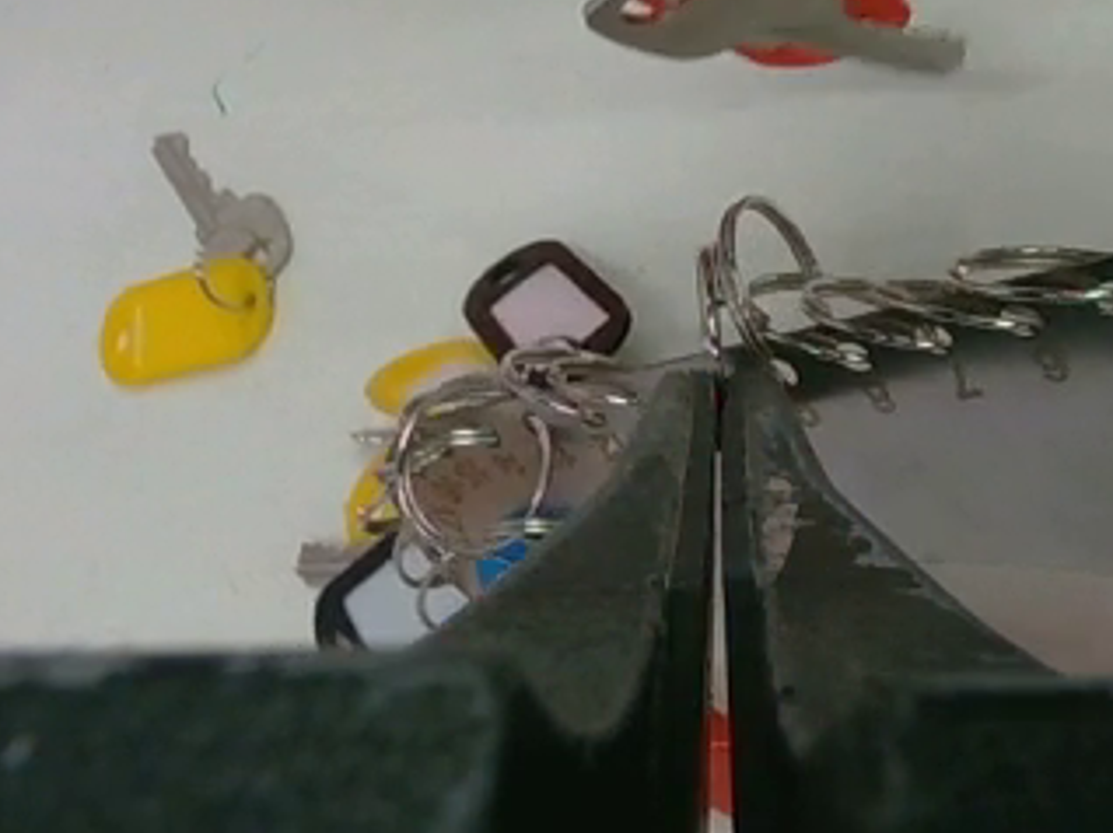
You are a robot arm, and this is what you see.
> If this photo were cropped to just its right half, would most of the yellow-tagged key at pixel x=197, y=320 survive the crop?
no
> Which way, right or left, is the wrong direction to pan the camera to centre the yellow-tagged key at pixel x=197, y=320?
right
